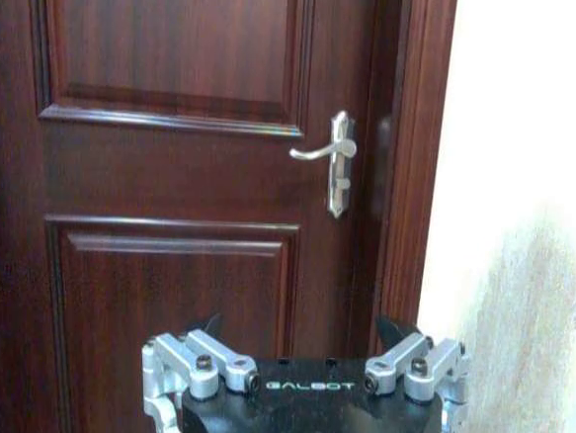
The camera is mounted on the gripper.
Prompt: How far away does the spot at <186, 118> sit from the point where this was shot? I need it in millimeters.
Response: 577 mm

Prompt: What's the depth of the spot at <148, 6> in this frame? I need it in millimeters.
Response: 538 mm

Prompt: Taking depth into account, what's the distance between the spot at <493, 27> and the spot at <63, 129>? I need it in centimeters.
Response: 74.3 cm

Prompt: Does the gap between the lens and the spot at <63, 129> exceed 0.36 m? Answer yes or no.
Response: Yes

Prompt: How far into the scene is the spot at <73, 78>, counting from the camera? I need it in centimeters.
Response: 53.9 cm

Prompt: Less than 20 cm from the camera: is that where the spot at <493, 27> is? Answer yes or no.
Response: No

